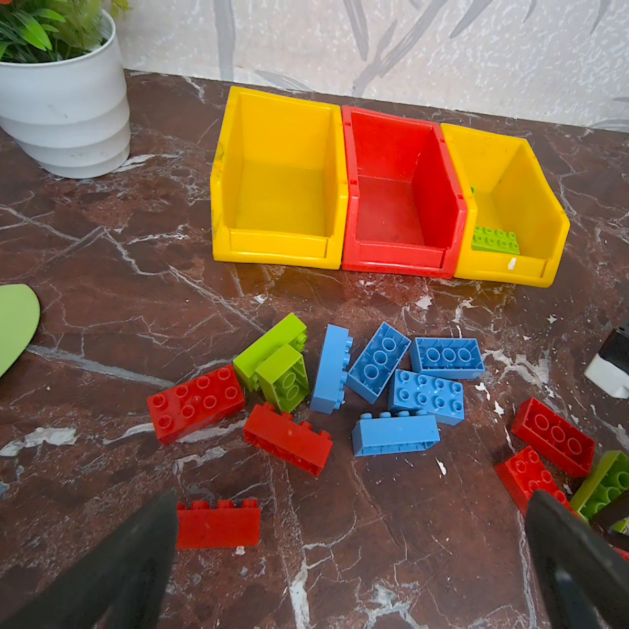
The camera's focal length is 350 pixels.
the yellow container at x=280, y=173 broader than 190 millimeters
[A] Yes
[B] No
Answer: B
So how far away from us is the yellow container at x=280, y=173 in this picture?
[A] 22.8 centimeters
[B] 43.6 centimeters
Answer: B
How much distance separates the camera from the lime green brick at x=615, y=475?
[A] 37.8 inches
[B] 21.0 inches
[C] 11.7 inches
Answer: C
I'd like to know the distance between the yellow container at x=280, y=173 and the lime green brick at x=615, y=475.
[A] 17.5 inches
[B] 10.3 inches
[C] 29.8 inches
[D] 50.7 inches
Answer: A
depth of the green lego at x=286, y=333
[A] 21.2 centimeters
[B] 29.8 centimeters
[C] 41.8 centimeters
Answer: B
